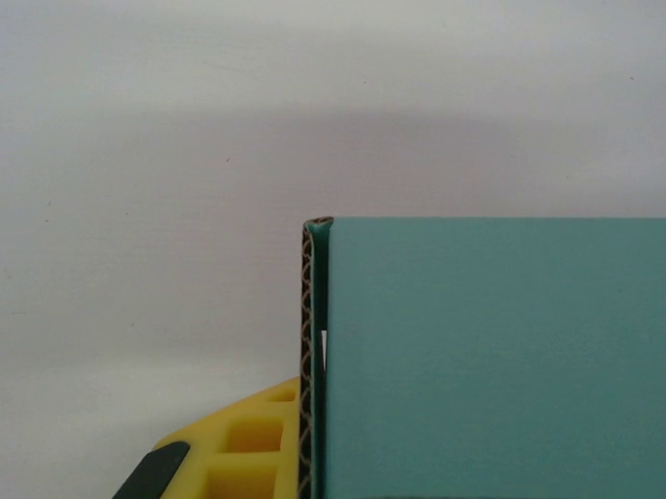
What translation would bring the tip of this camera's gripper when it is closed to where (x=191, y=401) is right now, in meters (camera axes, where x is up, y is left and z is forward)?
(-0.036, 0.065, 0.094)

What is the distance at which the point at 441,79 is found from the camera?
28.4cm

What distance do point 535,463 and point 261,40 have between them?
0.269 metres

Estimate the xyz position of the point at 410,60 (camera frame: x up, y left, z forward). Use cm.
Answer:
(13.1, -5.6, 28.2)

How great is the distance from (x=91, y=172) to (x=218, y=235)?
2.80 inches

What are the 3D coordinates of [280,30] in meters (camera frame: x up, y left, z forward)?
(0.141, 0.032, 0.262)

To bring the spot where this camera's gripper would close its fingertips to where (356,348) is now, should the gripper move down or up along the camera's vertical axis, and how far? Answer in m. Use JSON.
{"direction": "up", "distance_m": 0.021}

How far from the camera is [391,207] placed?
244mm

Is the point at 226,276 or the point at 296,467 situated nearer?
the point at 296,467

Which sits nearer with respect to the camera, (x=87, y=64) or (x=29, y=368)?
(x=29, y=368)

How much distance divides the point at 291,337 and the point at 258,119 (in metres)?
0.127

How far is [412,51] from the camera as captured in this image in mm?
285

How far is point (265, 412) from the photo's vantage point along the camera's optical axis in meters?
0.074

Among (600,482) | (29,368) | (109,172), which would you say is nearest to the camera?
(600,482)

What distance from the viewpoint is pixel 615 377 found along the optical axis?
54mm

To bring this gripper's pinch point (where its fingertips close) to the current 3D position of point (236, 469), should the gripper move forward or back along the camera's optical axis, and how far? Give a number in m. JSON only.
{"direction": "back", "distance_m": 0.035}

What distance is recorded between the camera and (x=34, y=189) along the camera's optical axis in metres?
0.197

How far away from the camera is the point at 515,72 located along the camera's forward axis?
30.5cm

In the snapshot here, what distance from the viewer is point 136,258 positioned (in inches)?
7.86

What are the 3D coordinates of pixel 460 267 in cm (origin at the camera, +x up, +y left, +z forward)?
(-0.3, -2.1, 6.5)

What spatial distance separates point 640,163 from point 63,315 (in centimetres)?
39.4

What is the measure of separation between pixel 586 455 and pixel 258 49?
265 millimetres

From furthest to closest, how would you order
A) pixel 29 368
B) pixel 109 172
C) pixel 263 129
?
pixel 263 129 → pixel 109 172 → pixel 29 368

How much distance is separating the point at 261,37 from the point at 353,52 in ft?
0.199

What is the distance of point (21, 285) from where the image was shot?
184mm

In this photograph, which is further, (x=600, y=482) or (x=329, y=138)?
(x=329, y=138)

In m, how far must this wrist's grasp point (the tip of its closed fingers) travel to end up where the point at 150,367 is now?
0.128
